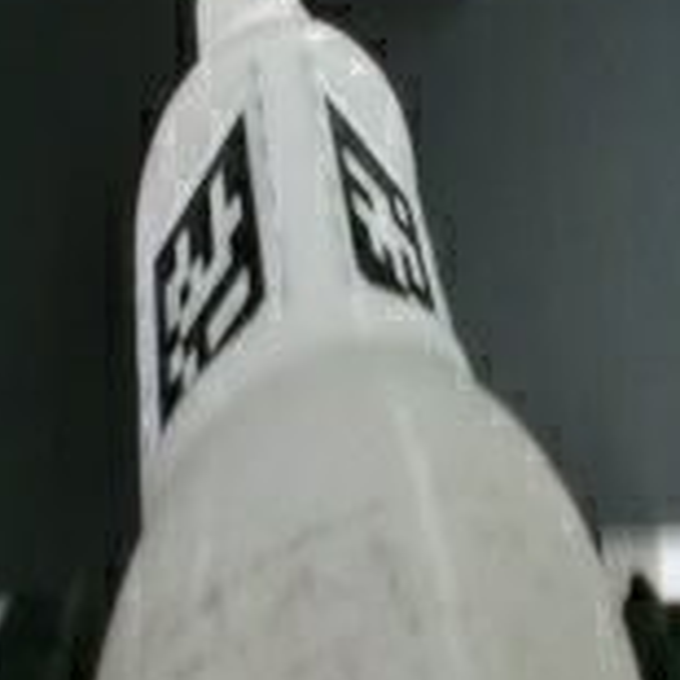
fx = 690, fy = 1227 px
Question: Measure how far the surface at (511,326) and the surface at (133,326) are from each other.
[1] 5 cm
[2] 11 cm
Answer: 2

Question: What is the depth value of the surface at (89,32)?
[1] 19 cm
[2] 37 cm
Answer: 1

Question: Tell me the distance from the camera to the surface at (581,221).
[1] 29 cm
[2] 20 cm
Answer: 2

